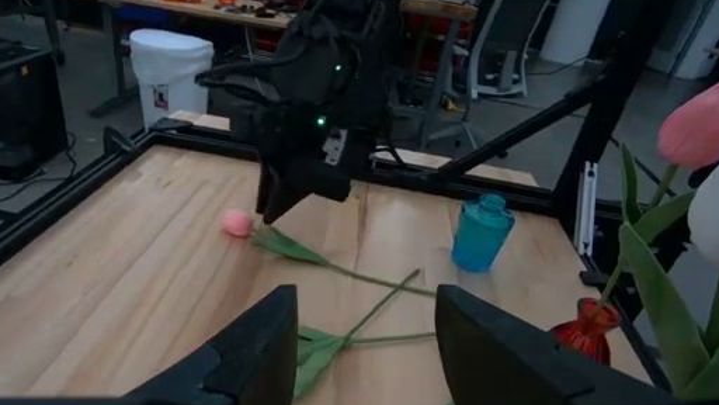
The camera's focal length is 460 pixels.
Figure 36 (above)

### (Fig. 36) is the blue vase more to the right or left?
right

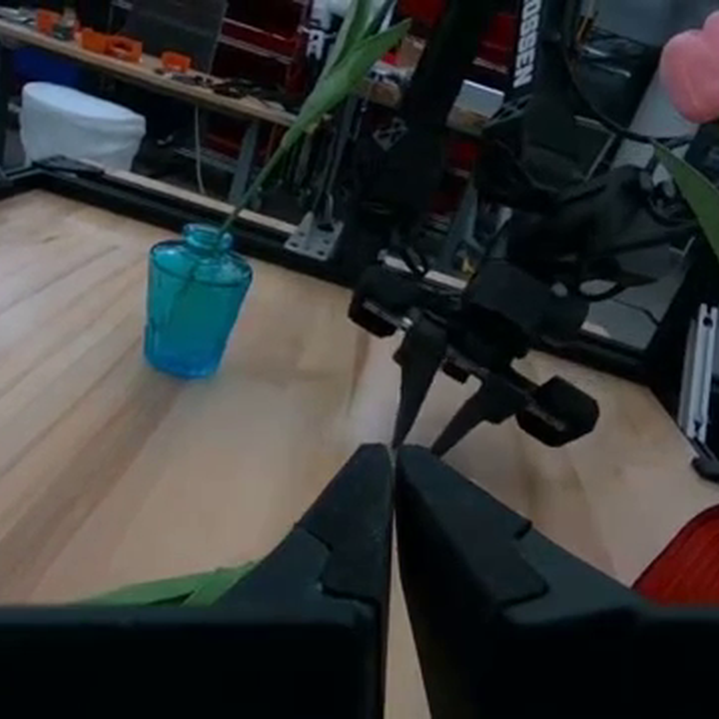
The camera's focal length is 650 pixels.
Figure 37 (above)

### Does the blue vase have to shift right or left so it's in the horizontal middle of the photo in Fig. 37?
right

